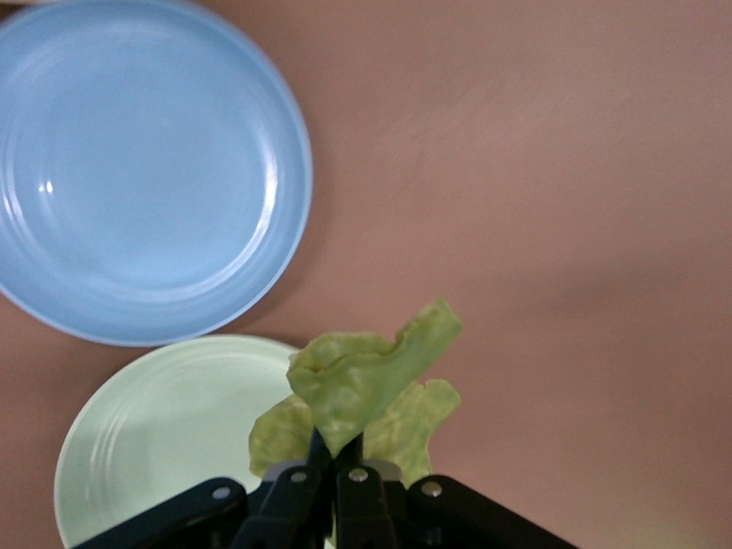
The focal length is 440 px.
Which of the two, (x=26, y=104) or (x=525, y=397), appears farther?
(x=525, y=397)

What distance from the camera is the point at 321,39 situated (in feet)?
0.888

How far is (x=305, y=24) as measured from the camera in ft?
0.881

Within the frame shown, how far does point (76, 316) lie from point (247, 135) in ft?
0.462

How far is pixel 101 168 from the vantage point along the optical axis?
0.249m

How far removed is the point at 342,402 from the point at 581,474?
0.915 ft

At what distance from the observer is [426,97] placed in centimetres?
28.3

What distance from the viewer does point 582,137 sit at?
0.985ft

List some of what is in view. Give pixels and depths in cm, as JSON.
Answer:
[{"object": "blue plate", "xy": [138, 170], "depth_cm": 25.2}, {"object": "lettuce", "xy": [360, 384], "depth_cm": 13.5}]

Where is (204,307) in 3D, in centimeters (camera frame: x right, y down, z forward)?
(-9.6, 1.8, 25.7)

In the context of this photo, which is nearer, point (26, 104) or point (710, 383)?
point (26, 104)

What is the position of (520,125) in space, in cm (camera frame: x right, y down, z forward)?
(10.1, -10.1, 29.4)

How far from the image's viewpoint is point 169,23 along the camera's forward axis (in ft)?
0.793

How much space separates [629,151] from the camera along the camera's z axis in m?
0.306

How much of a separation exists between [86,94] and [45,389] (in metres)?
0.176

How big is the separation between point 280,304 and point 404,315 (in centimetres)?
8.1

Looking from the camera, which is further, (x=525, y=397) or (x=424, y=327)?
(x=525, y=397)

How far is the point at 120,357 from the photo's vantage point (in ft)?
0.887
